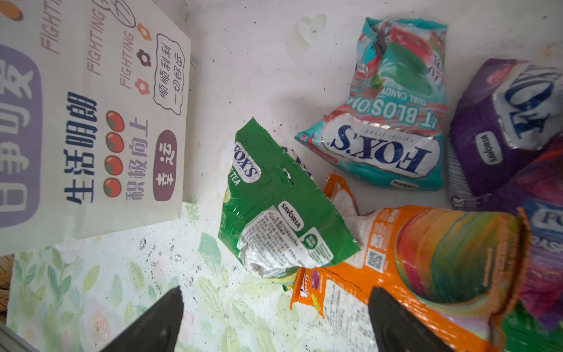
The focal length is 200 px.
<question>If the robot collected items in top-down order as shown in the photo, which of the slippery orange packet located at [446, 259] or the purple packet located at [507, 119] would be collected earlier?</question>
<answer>The purple packet.</answer>
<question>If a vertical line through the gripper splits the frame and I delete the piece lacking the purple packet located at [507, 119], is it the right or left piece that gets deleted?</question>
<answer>Left.</answer>
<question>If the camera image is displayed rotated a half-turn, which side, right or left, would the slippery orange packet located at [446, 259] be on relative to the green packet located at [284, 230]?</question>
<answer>Left.</answer>
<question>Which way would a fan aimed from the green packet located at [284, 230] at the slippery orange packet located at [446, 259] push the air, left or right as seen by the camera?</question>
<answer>Right.</answer>
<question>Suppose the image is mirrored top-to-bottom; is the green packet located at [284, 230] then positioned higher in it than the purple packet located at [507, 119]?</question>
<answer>Yes.</answer>
